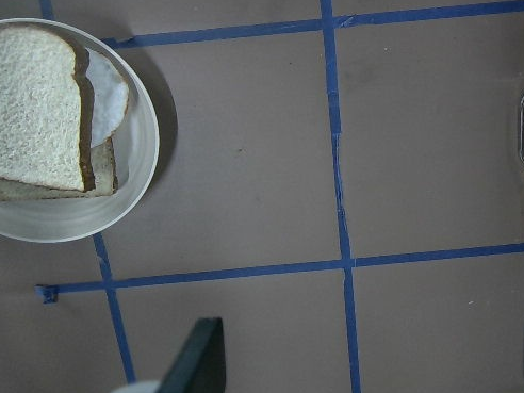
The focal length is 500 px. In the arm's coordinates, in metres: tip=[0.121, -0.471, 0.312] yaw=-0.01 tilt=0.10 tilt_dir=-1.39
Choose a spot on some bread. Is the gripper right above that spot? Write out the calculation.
Bread: pixel (42, 92)
Going straight down, the gripper lands at: (340, 139)
Offset right in the image ~ -0.251 m
Offset up in the image ~ 0.056 m
Image right, in the arm's axes = (cos(yaw), sin(yaw)) = (cos(-0.01), sin(-0.01)) = (1.000, -0.010)
Image up, in the arm's axes = (-sin(yaw), cos(yaw)) = (0.010, 1.000)
Move = offset right * image right + offset up * image up = -0.251 * (1.000, -0.010) + 0.056 * (0.010, 1.000) = (-0.250, 0.059) m
New position = tip + move = (0.121, -0.471) + (-0.250, 0.059) = (-0.129, -0.412) m
Length of the move = sqrt((-0.250)**2 + 0.059**2) = 0.257 m
Lined up (within 0.02 m)? 0.257 >= 0.02, so no
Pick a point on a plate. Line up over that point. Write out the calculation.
Plate: pixel (63, 219)
Going straight down, the gripper lands at: (340, 139)
Offset right in the image ~ -0.271 m
Offset up in the image ~ -0.072 m
Image right, in the arm's axes = (cos(yaw), sin(yaw)) = (cos(-0.01), sin(-0.01)) = (1.000, -0.010)
Image up, in the arm's axes = (-sin(yaw), cos(yaw)) = (0.010, 1.000)
Move = offset right * image right + offset up * image up = -0.271 * (1.000, -0.010) + (-0.072) * (0.010, 1.000) = (-0.272, -0.069) m
New position = tip + move = (0.121, -0.471) + (-0.272, -0.069) = (-0.151, -0.540) m
Length of the move = sqrt((-0.272)**2 + (-0.069)**2) = 0.281 m
Lined up before moving (within 0.02 m)? 0.281 >= 0.02, so no
